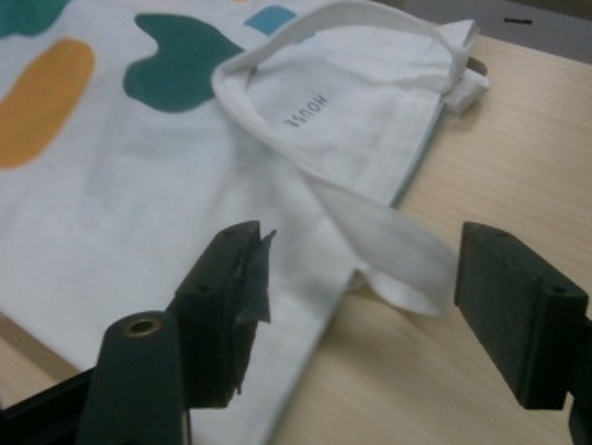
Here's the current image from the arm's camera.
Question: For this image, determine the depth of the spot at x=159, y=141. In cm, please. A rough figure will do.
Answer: The depth is 26 cm.

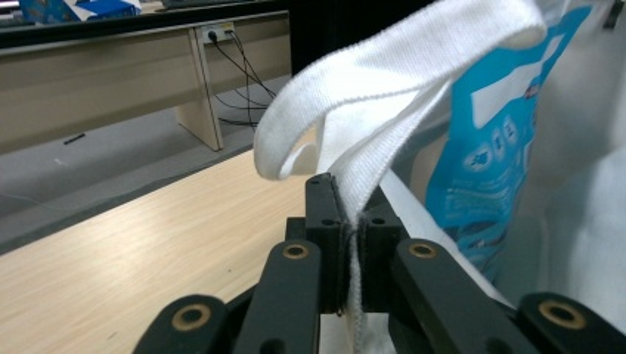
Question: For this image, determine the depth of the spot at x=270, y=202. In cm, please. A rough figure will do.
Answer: The depth is 46 cm.

